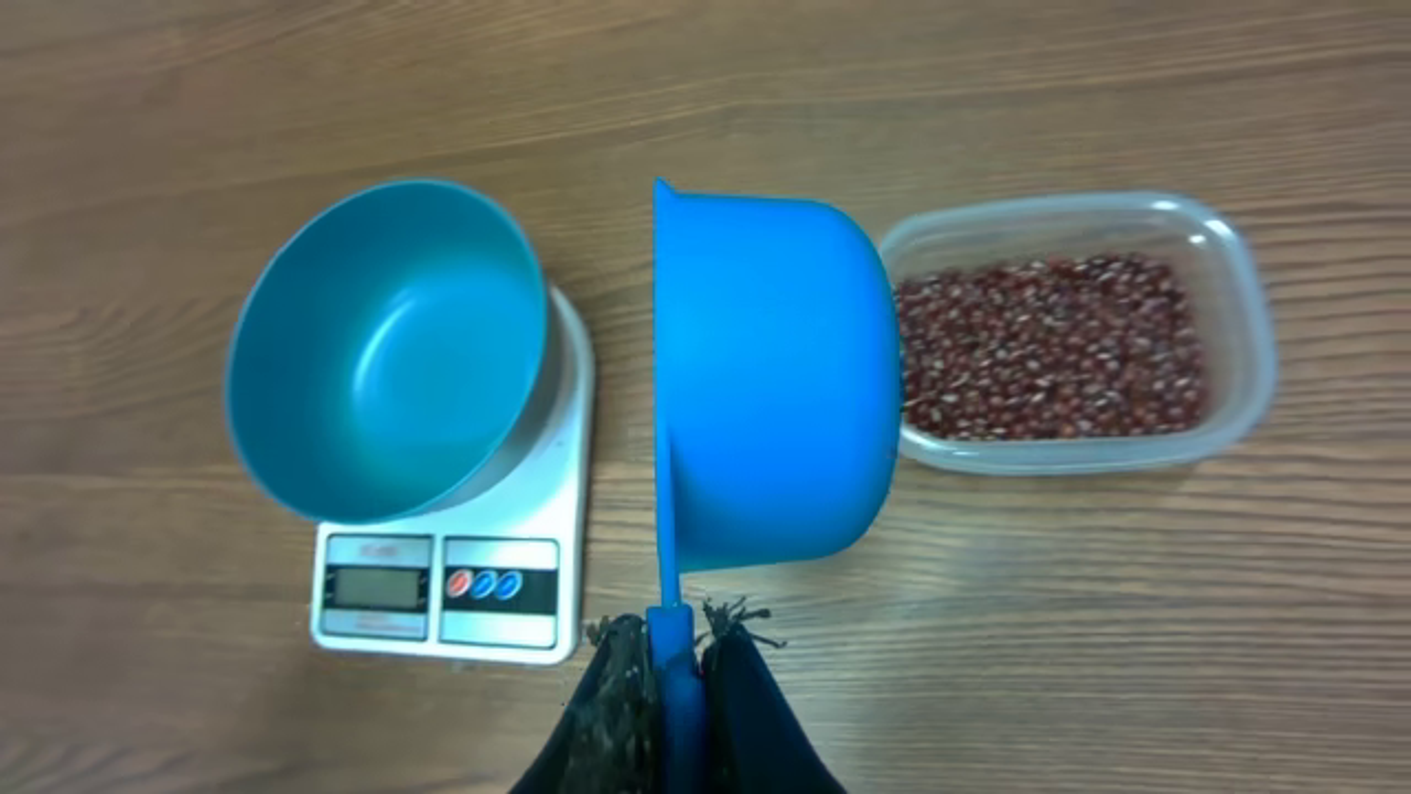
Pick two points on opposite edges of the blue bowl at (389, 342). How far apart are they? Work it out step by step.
Physical size ≈ 16.8 cm
Edge pixels: (287, 507), (486, 199)
Size in pixels = sqrt((486 - 287)^2 + (507 - 199)^2) = 367 px
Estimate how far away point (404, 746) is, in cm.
37.9
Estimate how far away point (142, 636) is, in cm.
43.1
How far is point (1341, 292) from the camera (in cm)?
34.2
